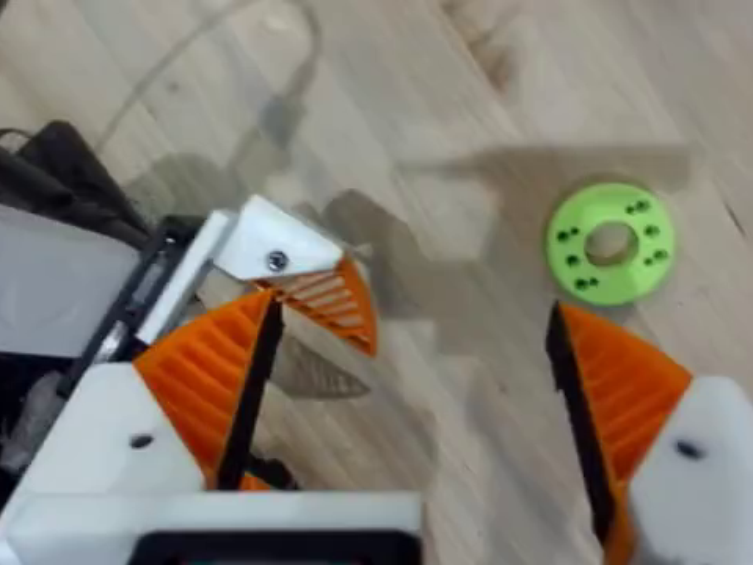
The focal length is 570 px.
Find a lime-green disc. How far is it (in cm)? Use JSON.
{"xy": [607, 203], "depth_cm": 40.3}
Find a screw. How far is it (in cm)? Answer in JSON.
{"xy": [276, 259], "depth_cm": 27.9}
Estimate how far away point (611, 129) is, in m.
0.413
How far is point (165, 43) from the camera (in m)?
0.438
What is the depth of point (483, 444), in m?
0.468
